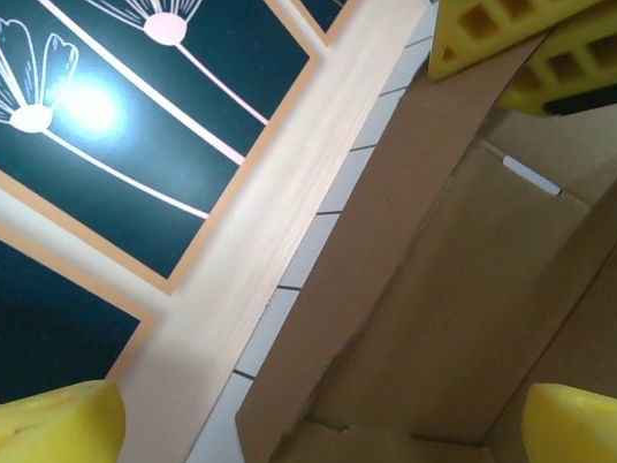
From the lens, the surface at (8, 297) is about 0.345 metres away.
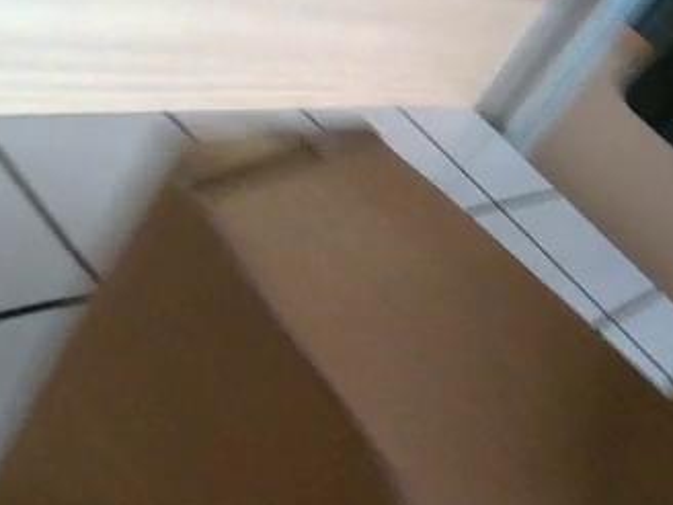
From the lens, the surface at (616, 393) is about 0.108 metres away.
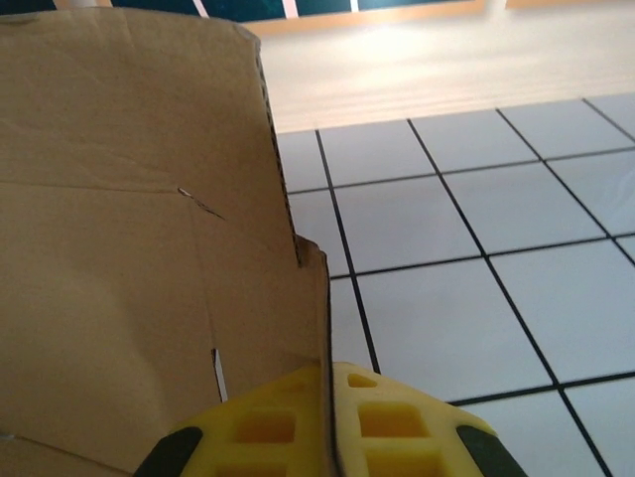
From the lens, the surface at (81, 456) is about 0.211 metres away.
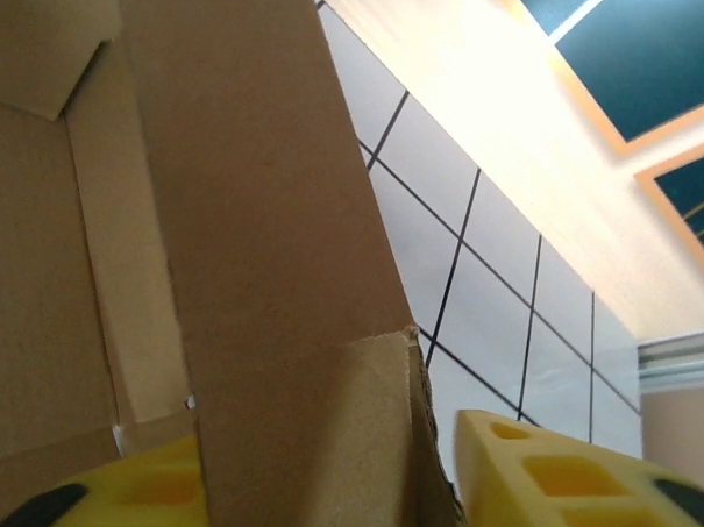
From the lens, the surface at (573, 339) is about 0.438 metres away.
